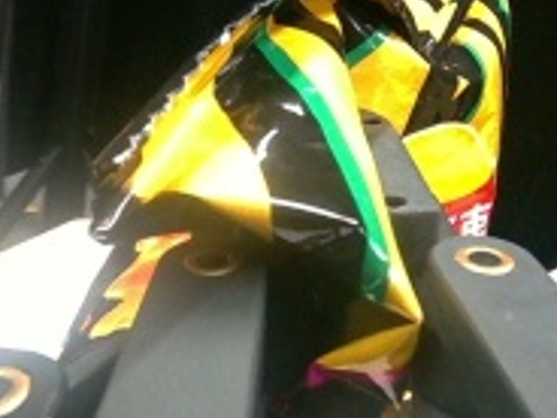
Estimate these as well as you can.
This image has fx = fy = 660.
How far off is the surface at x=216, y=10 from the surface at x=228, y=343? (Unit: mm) Looks like 1370 millimetres.
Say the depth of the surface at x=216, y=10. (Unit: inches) It's roughly 53.5 inches from the lens.
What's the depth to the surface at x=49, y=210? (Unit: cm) Close to 169.1 centimetres.
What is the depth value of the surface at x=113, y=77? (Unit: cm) Its depth is about 158.5 centimetres.
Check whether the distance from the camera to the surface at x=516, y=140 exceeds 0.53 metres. yes
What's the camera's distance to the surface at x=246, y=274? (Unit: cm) 7.5 centimetres or so.
